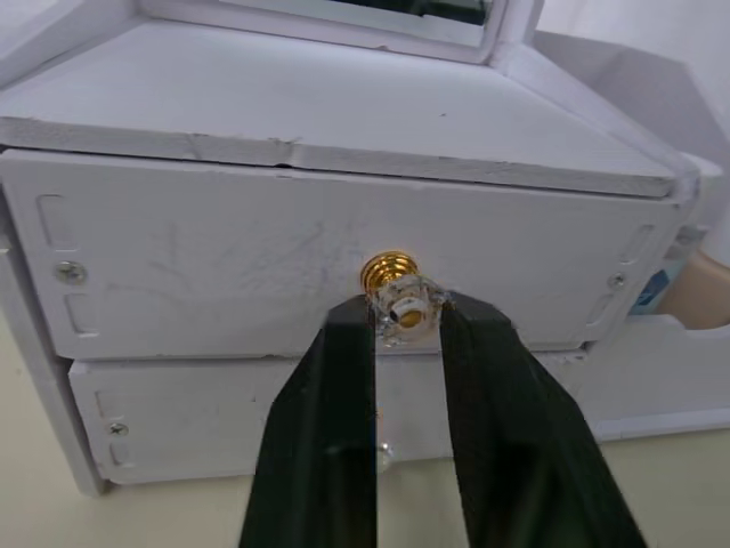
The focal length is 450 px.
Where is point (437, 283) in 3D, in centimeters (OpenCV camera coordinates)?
(1.8, 0.3, 10.8)

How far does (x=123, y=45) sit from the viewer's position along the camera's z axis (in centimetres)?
13.0

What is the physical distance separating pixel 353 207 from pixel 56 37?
0.284ft

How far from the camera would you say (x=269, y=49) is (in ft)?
0.532

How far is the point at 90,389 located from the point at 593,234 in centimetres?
13.2

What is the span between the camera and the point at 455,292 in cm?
10.1

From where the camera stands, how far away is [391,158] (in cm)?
9.2

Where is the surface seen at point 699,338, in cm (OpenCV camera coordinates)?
(12.4, 2.5, 16.2)

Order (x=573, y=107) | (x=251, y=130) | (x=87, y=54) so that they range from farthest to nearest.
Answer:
1. (x=573, y=107)
2. (x=87, y=54)
3. (x=251, y=130)

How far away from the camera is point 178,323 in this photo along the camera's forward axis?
103 millimetres

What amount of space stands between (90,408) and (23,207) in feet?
0.194

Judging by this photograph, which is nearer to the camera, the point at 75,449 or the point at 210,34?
the point at 75,449

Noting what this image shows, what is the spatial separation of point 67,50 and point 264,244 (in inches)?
3.09

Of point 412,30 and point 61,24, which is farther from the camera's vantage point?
point 412,30

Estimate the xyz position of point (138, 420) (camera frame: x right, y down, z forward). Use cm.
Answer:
(-6.1, 4.1, 12.2)

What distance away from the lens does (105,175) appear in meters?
0.081

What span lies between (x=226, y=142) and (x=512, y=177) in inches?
2.38

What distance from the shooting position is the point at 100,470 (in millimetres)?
133

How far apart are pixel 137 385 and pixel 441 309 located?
7.9cm

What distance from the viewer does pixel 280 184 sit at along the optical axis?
3.46 inches

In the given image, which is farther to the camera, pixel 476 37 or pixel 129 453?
pixel 476 37

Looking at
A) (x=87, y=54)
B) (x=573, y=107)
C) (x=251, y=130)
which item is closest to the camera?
(x=251, y=130)

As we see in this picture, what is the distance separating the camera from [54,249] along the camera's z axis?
89 mm
